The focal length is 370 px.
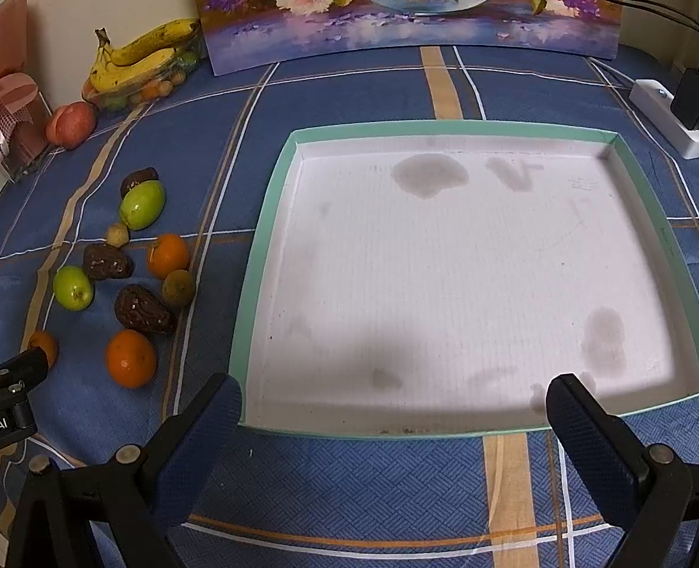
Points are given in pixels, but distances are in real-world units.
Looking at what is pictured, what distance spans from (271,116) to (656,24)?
2.097ft

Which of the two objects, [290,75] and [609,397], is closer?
[609,397]

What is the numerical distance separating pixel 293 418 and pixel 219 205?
0.189 metres

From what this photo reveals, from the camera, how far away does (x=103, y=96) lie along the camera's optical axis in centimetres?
41.5

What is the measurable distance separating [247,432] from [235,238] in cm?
14.6

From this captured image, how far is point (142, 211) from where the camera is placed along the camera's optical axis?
28.1 cm

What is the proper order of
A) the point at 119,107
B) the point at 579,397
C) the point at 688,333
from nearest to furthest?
1. the point at 579,397
2. the point at 688,333
3. the point at 119,107

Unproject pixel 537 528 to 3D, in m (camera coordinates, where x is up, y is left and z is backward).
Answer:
(-0.132, -0.094, -0.141)

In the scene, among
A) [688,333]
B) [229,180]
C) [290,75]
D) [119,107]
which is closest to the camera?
[688,333]

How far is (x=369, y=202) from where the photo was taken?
0.867 ft

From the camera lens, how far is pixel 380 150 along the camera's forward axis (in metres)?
0.287

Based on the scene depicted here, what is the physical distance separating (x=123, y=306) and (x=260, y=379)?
0.393 feet

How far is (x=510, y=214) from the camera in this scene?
240mm

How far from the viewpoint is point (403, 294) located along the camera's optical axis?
0.224 meters

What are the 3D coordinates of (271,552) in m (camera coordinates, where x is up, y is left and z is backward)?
(-0.148, 0.048, -0.157)

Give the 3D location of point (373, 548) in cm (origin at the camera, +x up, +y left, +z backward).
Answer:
(-13.8, -0.8, -15.2)

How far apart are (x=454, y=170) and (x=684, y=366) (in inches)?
9.03

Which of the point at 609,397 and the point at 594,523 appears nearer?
the point at 594,523

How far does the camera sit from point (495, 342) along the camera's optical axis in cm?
19.8

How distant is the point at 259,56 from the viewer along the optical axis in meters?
0.412

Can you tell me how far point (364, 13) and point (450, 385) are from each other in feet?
1.412

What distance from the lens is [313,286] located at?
0.237m

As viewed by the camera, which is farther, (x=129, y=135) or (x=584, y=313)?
(x=129, y=135)
